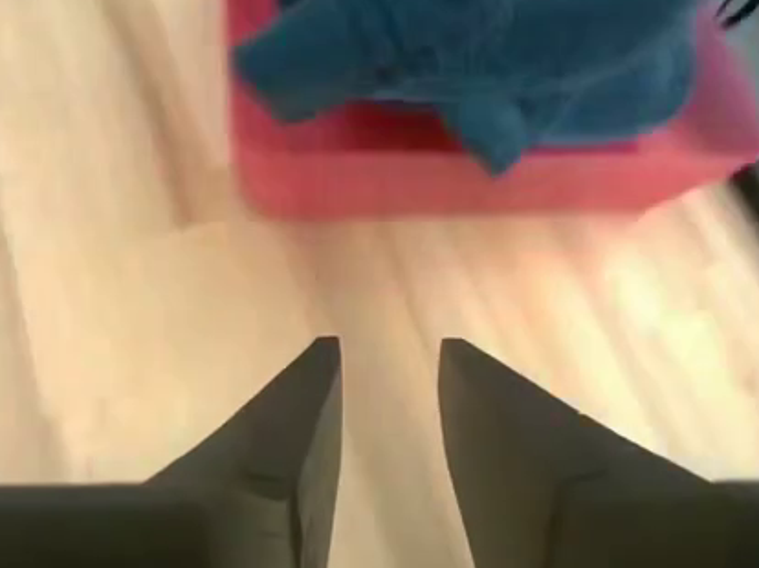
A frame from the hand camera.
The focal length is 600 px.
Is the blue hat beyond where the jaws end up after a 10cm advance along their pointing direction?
yes

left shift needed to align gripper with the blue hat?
no

